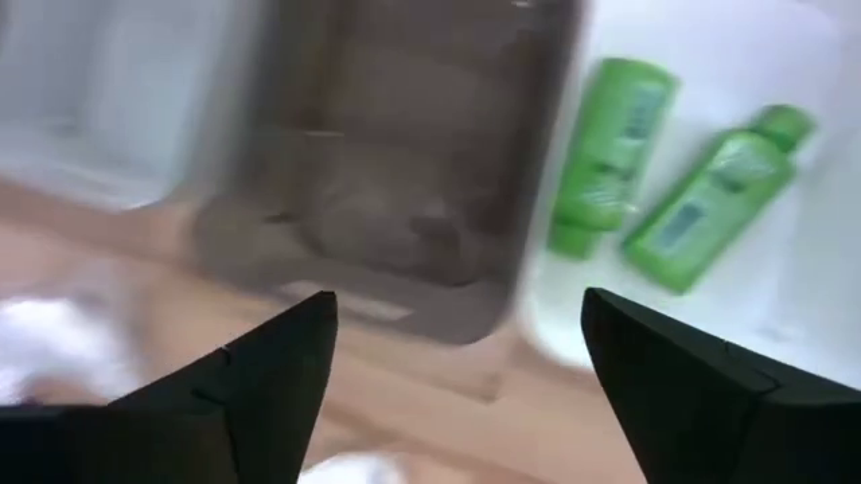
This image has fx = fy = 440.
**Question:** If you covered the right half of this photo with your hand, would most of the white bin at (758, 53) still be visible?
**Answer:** no

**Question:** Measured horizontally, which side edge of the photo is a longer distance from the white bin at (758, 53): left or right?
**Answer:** left

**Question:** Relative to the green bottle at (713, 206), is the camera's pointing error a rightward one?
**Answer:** no

